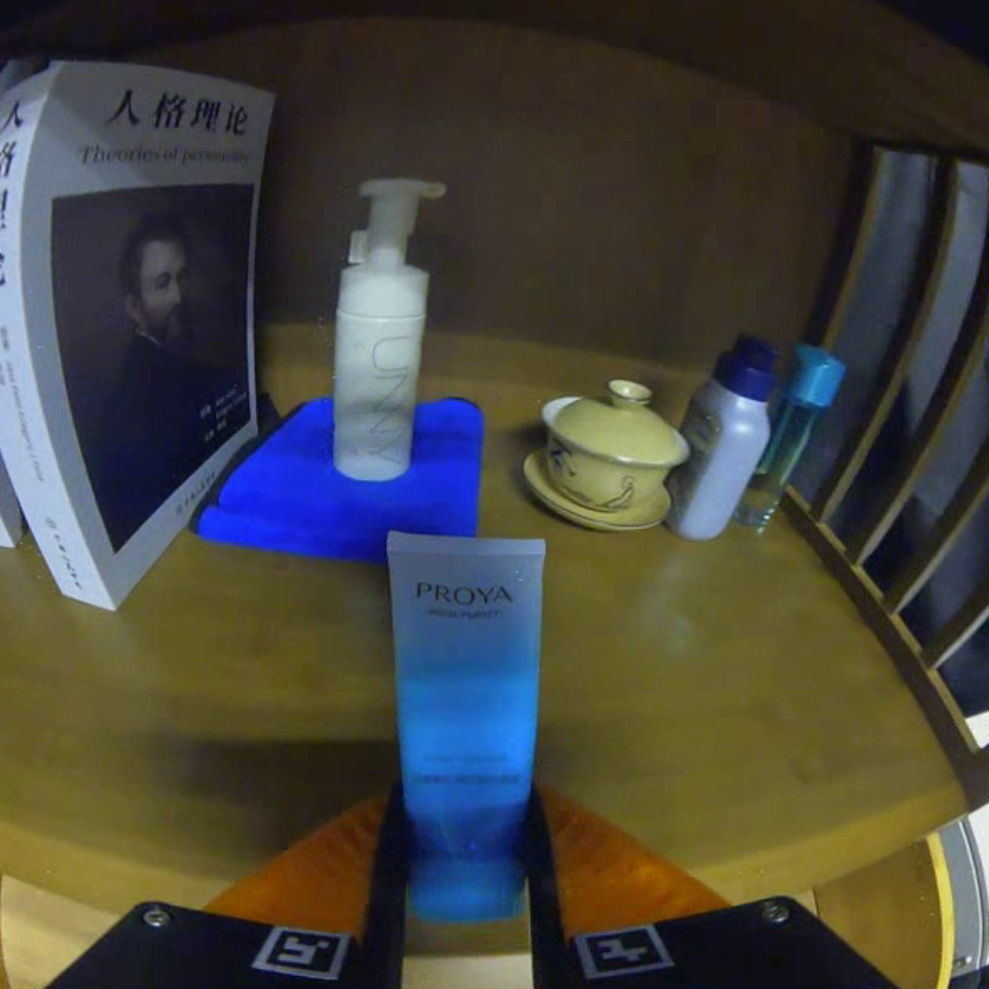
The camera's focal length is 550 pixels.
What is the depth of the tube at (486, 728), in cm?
12.5
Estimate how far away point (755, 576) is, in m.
0.28
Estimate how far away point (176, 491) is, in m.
0.24
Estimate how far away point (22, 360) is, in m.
0.12
